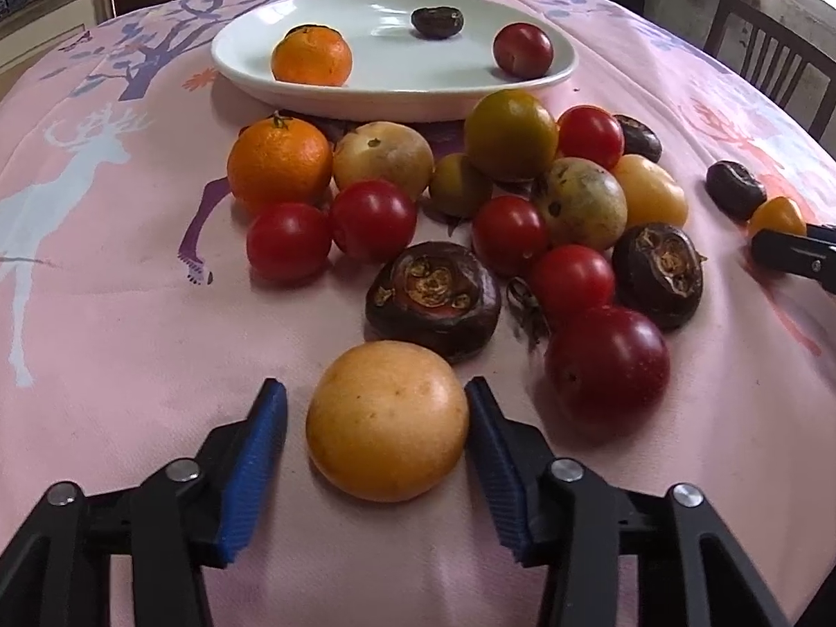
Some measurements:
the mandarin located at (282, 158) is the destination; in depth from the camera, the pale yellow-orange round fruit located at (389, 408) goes farther
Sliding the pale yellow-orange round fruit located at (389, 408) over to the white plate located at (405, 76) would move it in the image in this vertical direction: up.
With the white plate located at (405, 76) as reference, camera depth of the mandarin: closer.
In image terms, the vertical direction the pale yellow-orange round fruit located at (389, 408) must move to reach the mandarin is up.
